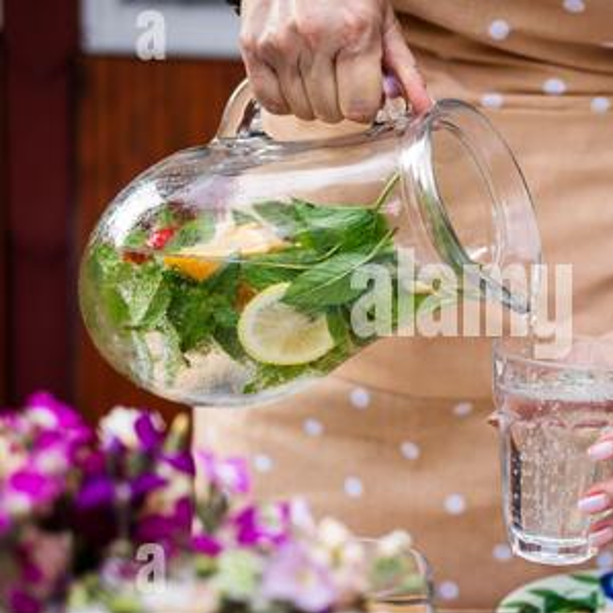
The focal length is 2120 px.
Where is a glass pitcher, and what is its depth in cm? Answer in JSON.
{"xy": [302, 251], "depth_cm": 99.9}
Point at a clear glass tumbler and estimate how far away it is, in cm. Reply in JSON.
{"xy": [556, 437], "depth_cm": 106.8}
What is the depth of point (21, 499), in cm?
124.7
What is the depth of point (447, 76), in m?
1.25
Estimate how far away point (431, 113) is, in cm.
102.4
